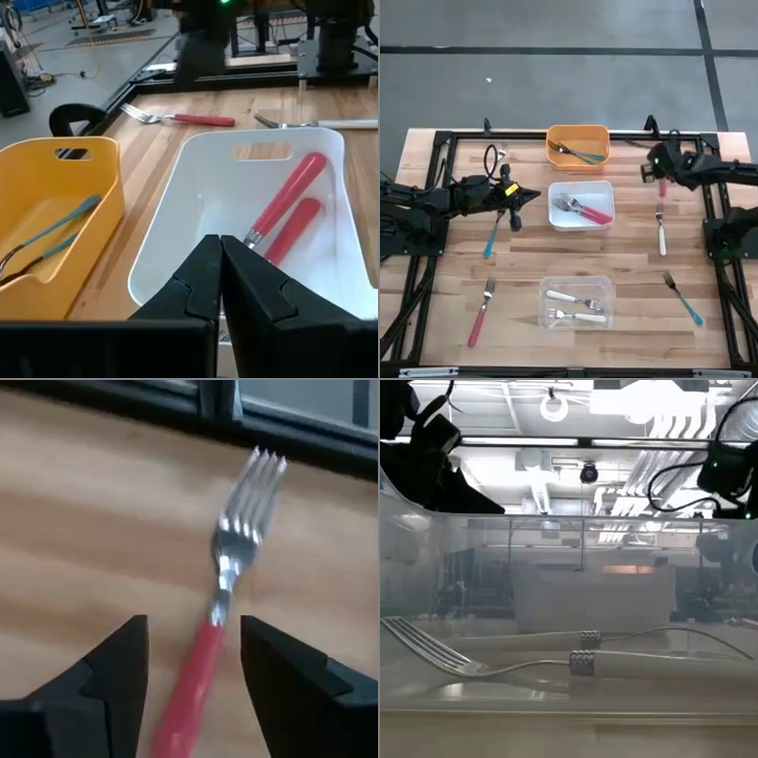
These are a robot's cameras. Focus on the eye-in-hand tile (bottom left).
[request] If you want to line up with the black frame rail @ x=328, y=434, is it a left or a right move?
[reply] right
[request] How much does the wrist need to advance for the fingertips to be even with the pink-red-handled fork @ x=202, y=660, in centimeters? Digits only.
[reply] 4.8
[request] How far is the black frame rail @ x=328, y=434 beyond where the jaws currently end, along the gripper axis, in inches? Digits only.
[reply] 5.1
